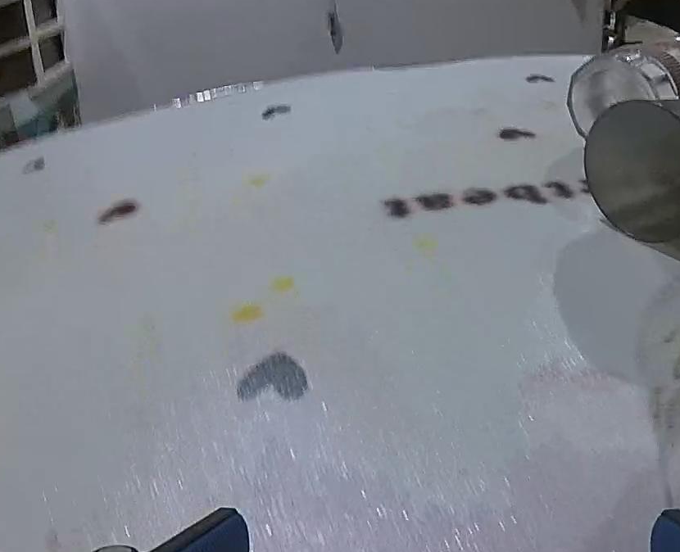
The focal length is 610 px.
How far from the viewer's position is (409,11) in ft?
3.81

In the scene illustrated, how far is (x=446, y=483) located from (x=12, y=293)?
289 mm

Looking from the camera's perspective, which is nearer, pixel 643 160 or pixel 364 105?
pixel 643 160

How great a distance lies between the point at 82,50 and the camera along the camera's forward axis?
3.725ft

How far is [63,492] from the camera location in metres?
0.20

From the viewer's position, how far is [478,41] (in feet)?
3.92

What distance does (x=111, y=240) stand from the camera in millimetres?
372

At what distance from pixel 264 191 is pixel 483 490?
0.871 ft

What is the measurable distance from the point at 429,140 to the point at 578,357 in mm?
250

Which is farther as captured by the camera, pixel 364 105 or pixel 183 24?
pixel 183 24

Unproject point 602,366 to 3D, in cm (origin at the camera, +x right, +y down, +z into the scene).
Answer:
(10.0, 3.3, 21.6)

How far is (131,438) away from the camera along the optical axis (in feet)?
0.72

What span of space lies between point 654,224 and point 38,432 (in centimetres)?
30.4

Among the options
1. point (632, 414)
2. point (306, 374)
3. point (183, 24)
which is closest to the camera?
point (632, 414)

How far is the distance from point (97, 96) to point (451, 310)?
1.16 metres

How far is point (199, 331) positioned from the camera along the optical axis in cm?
27.2

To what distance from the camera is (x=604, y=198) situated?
0.30m

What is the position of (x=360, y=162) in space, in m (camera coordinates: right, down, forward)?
(0.013, -0.077, 0.412)

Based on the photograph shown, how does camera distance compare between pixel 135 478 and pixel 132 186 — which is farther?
pixel 132 186

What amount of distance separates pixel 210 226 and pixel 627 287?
235 mm

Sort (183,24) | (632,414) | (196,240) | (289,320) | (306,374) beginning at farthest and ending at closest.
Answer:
(183,24)
(196,240)
(289,320)
(306,374)
(632,414)

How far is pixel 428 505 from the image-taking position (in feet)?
0.58

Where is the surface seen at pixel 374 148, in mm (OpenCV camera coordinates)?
(23, -91, 432)
